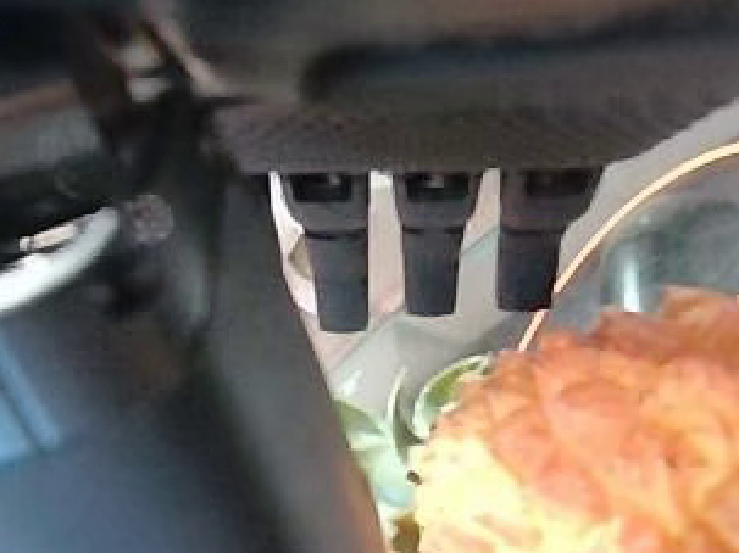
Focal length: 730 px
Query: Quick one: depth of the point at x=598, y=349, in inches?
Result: 5.8 inches.
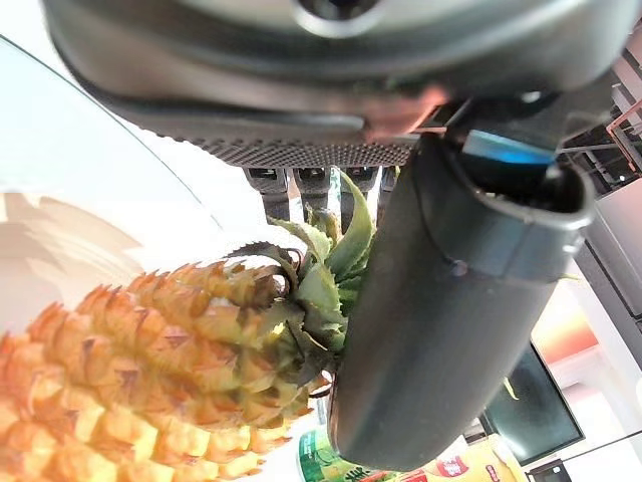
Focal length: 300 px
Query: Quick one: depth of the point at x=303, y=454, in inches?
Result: 13.2 inches.
